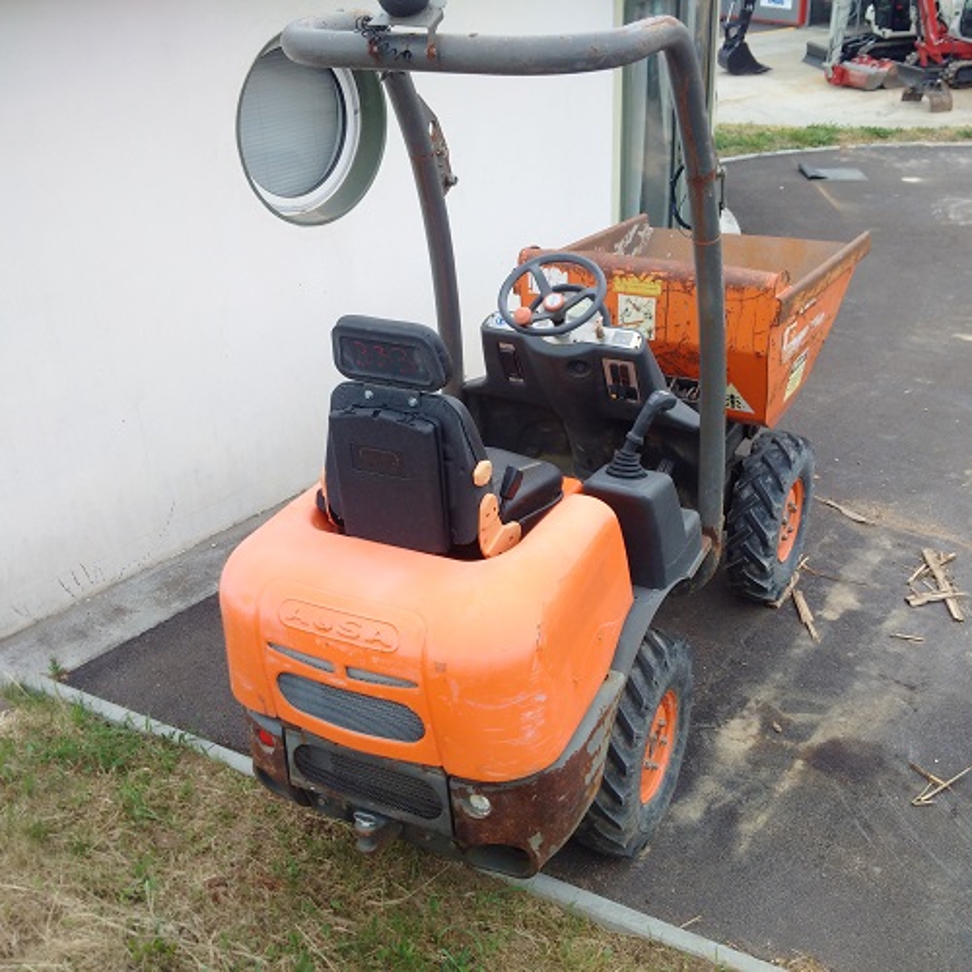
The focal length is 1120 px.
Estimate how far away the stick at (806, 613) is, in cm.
448.5
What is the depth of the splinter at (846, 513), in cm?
523.7
